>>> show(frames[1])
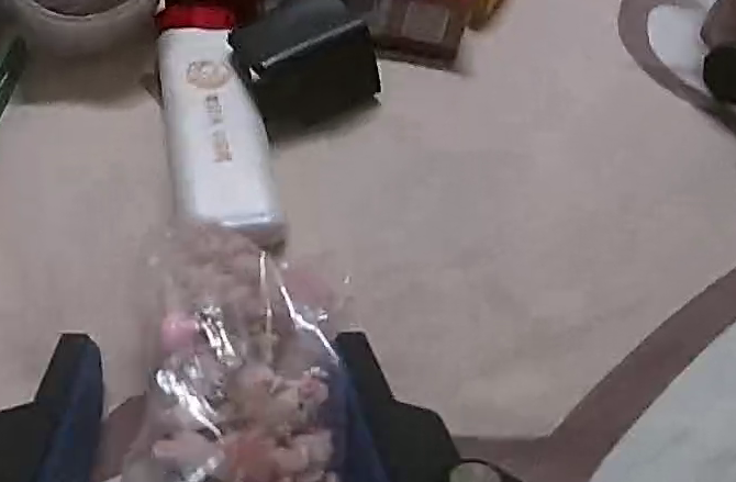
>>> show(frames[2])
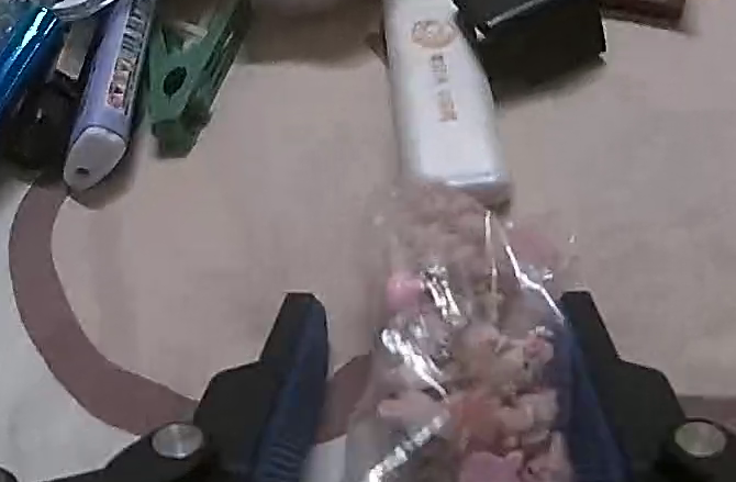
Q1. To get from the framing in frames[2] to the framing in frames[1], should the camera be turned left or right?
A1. Right

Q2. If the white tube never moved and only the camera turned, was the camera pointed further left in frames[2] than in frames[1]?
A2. Yes

